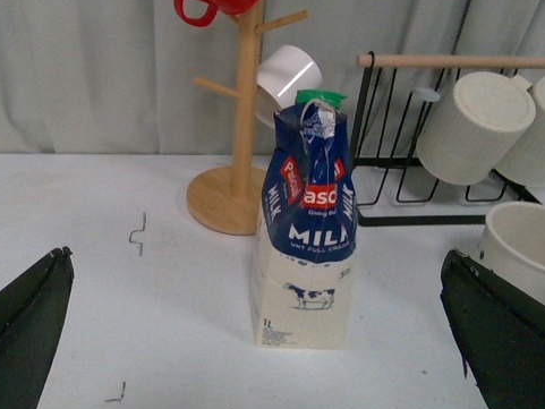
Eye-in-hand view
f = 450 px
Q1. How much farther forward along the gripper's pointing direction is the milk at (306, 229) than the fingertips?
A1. 154 mm

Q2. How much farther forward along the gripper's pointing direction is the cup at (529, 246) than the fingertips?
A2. 241 mm

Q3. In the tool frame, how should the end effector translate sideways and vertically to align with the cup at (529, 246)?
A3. right 291 mm and down 210 mm

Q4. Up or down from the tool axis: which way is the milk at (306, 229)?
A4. down

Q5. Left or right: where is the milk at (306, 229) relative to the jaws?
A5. right

